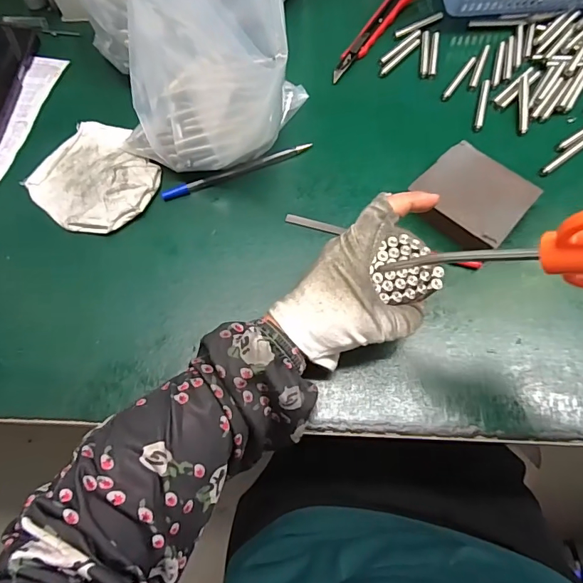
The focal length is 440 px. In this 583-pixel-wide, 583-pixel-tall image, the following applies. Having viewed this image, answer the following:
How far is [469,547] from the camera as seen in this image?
39.8cm

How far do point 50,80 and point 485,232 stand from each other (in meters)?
0.46

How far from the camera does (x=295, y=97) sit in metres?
0.41

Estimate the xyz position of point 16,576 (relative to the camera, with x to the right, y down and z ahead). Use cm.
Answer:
(-12.7, 13.0, 20.7)

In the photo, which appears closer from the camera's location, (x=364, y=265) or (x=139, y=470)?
(x=139, y=470)

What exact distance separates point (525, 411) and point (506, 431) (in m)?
0.02

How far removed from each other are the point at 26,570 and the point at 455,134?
43.0cm

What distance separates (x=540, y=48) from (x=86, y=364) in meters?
0.51

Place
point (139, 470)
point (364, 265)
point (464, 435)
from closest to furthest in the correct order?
point (139, 470), point (364, 265), point (464, 435)

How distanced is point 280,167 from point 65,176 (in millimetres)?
202

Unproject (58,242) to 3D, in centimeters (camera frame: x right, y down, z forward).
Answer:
(-20.6, -4.5, 37.8)

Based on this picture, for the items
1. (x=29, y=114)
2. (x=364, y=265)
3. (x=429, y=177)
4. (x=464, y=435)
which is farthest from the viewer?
(x=29, y=114)

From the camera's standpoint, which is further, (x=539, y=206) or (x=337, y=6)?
(x=337, y=6)

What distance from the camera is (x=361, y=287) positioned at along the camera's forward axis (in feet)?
0.91

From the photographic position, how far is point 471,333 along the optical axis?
33.1 cm

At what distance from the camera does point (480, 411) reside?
0.31 metres

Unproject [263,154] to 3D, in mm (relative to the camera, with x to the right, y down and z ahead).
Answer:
(-26, -128, 391)

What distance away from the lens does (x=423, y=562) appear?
37.8 centimetres

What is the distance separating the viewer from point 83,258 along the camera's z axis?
0.38m

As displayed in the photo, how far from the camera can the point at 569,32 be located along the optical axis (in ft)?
1.36

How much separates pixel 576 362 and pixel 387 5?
1.283 feet

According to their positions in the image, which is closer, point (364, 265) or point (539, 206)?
point (364, 265)

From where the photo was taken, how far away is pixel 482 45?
423mm
